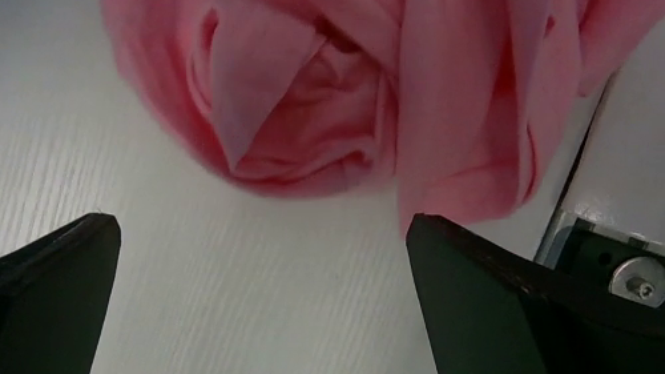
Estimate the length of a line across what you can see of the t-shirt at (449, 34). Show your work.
Actual size ≈ 23.7 cm
Edge pixels: (109, 34), (645, 34)
Size in the image = 645 - 109 = 536 px
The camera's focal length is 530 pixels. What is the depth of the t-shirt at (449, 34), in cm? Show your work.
Depth = focal length × actual size / size in the image = 530 × 23.7 / 536 = 23.4 cm
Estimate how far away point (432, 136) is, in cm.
22.8
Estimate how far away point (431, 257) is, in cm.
13.1
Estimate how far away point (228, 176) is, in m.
0.24
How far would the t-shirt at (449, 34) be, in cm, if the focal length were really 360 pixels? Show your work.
Depth = focal length × actual size / size in the image = 360 × 23.7 / 536 = 15.9 cm
